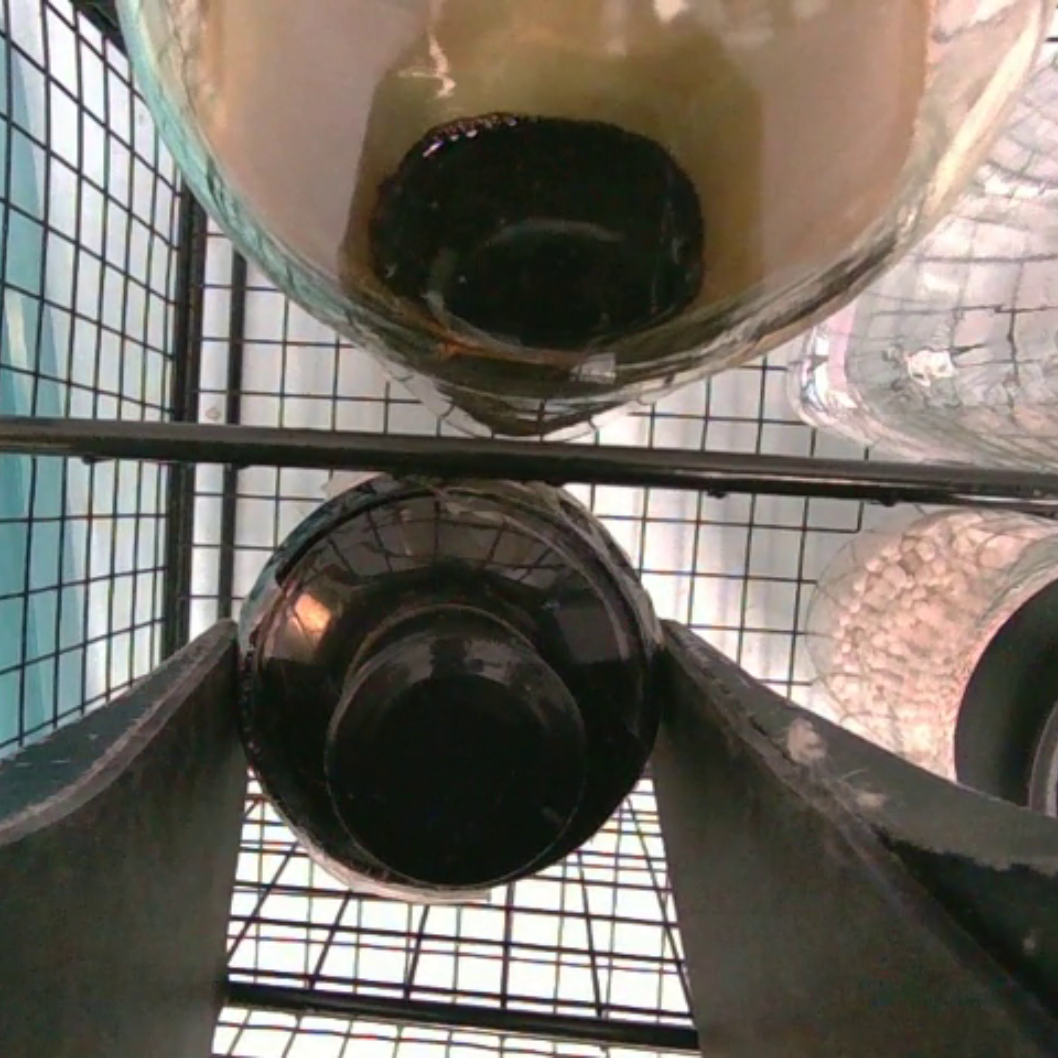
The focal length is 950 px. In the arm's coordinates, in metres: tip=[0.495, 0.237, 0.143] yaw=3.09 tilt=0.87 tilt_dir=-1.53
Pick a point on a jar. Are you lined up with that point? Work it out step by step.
Jar: pixel (459, 752)
Where the gripper would land if it went straight down: (452, 642)
Error right in the picture ≈ 0.006 m
Error up in the picture ≈ -0.006 m
Picture right, in the arm's axes = (cos(yaw), sin(yaw)) = (cos(3.09), sin(3.09)) = (-0.999, 0.052)
Picture up, in the arm's axes = (-sin(yaw), cos(yaw)) = (-0.052, -0.999)
Move = error right × picture right + error up × picture up = 0.006 × (-0.999, 0.052) + (-0.006) × (-0.052, -0.999) = (-0.006, 0.006) m
New position = tip + move = (0.495, 0.237) + (-0.006, 0.006) = (0.489, 0.243) m
Length of the move = √((-0.006)² + 0.006²) = 0.008 m
Lined up (within 0.02 m)? 0.008 < 0.02, so yes
